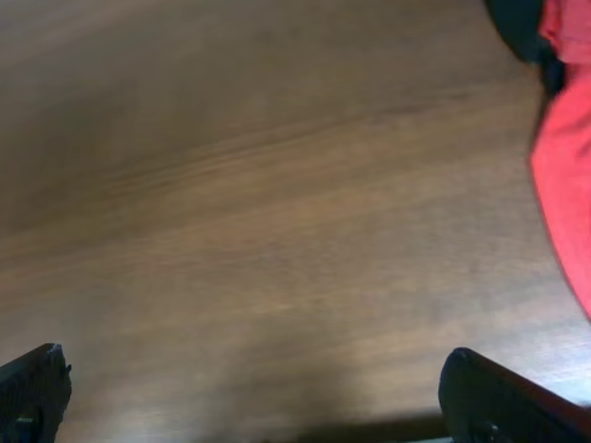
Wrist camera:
[request] From this vantage point, how far off is point x=136, y=353 in centimeters? Round it. Digits only.
[reply] 45
[request] How far from the camera would you say point x=493, y=155 is in centimeters? Round it. Digits only.
[reply] 43
[request] Tell me how far into the scene point x=336, y=138 sits, measured from the camera. (in centimeters) Round it. Digits only.
[reply] 46
[request] Could you estimate how far point x=8, y=35 is from the camera in centimeters? Round it. Digits only.
[reply] 59
